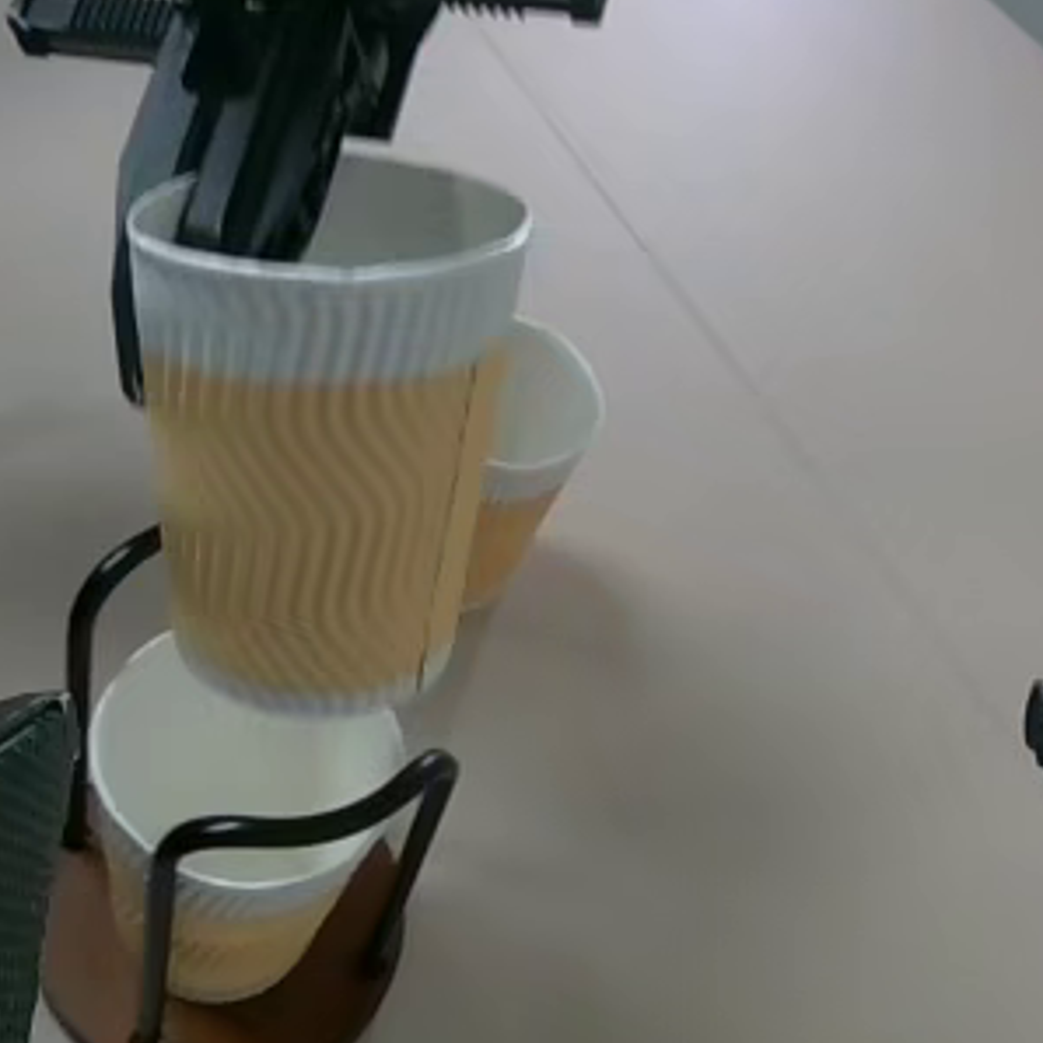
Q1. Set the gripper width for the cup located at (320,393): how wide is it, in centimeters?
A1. 5.8 cm.

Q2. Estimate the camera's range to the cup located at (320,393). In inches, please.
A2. 8.6 in.

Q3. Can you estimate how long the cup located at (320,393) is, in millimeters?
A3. 100 mm.

